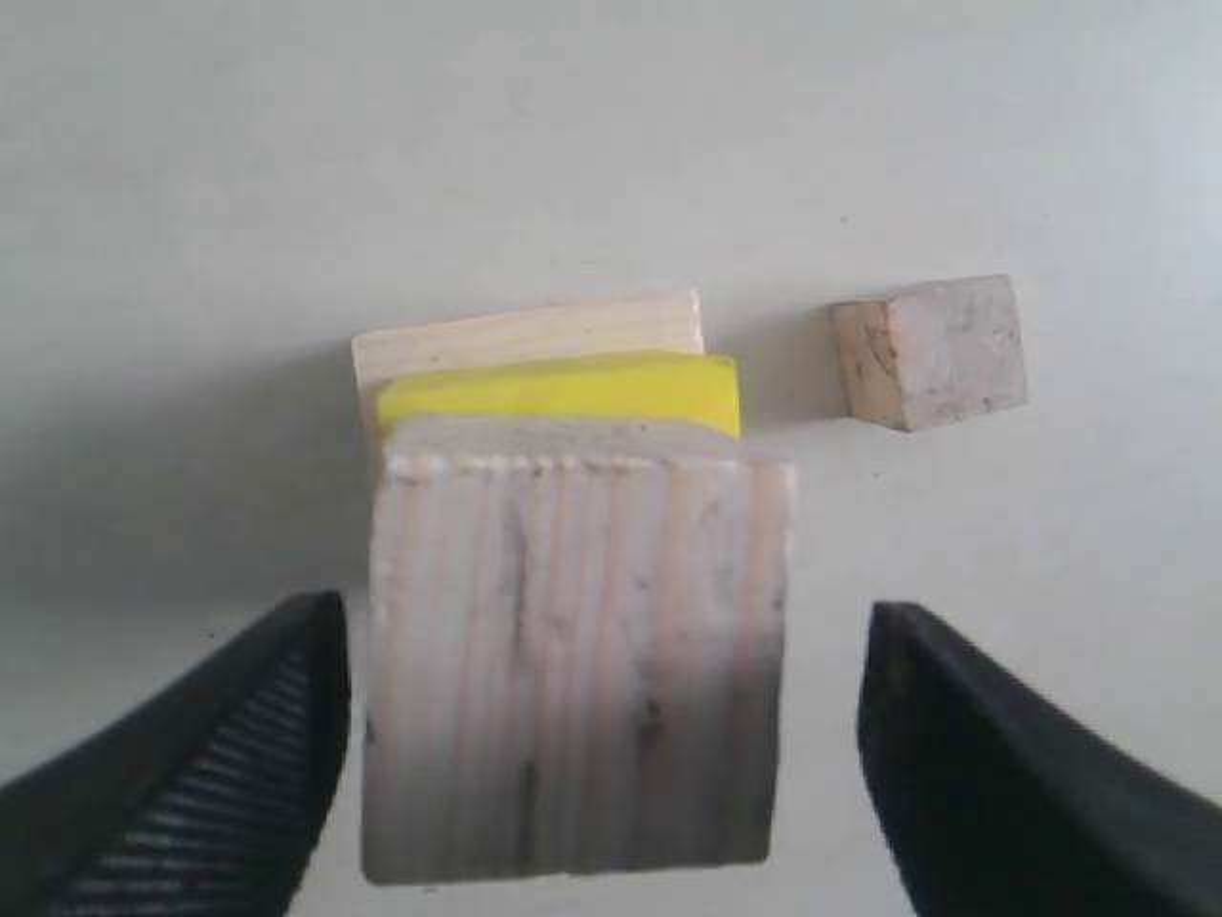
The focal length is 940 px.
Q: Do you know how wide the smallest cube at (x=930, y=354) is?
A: 5.2 centimetres wide.
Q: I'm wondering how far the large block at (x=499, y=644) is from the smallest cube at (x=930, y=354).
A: Approximately 19.9 centimetres.
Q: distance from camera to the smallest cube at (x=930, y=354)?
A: Approximately 26.9 centimetres.
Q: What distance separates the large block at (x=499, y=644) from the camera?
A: I'd say 10.5 centimetres.
